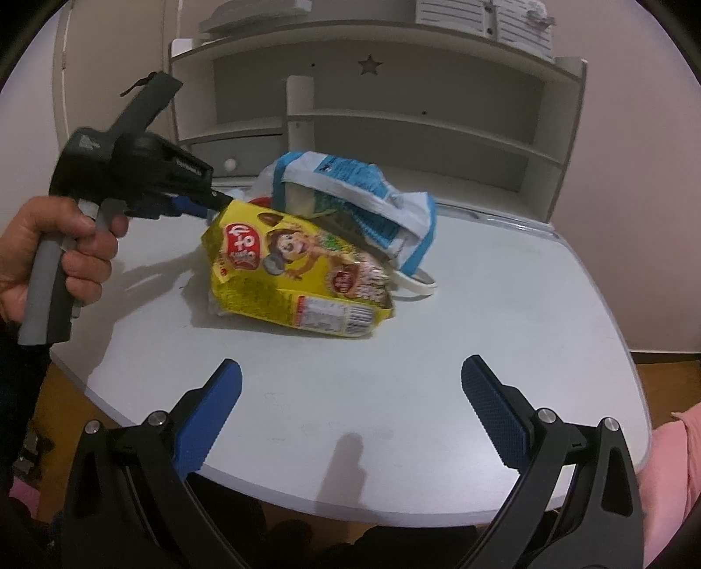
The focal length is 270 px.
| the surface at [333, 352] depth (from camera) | 20.4 cm. |
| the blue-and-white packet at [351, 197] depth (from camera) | 21.2 cm. |
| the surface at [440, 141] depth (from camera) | 48.4 cm. |
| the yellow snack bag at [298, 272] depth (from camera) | 19.1 cm. |
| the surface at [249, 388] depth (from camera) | 17.6 cm. |
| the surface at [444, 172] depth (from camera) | 52.7 cm. |
